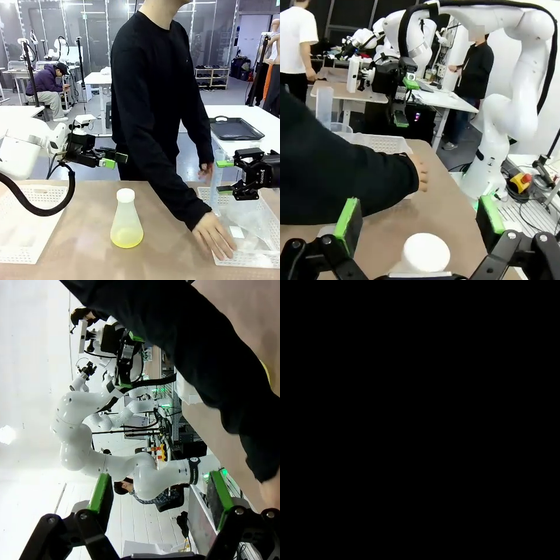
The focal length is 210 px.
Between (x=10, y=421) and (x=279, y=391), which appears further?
(x=10, y=421)

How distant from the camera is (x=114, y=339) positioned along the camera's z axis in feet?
1.44

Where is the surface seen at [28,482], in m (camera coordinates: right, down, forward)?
(-2.199, 1.206, 3.598)

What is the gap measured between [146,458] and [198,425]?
0.975 ft

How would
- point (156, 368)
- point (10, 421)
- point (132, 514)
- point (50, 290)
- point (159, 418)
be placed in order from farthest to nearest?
point (10, 421) > point (50, 290) > point (132, 514) > point (159, 418) > point (156, 368)

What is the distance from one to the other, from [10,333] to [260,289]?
475.8 cm

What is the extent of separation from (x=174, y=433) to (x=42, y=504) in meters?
2.67

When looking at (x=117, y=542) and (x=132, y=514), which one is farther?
(x=132, y=514)

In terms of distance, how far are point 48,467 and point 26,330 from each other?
2.90 meters

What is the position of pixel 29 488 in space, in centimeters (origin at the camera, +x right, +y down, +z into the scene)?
(-210.3, 127.4, 345.8)

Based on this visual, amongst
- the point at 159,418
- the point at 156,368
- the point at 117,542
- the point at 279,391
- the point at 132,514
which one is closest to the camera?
the point at 279,391

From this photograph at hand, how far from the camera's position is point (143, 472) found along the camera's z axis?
84.6 centimetres

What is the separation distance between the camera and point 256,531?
0.08 meters

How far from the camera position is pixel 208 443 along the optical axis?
68.1cm

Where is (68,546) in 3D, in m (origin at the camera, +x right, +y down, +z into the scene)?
(-0.038, 0.064, 0.091)

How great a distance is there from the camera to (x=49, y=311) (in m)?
3.68

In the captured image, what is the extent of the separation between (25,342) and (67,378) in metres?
1.23

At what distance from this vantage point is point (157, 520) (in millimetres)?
2897

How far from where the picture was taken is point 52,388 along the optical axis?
13.754ft

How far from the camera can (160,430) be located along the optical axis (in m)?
2.35

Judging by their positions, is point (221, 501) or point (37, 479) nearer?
point (221, 501)

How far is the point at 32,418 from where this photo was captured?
427.8 centimetres

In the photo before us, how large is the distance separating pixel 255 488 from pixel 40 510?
3511 millimetres
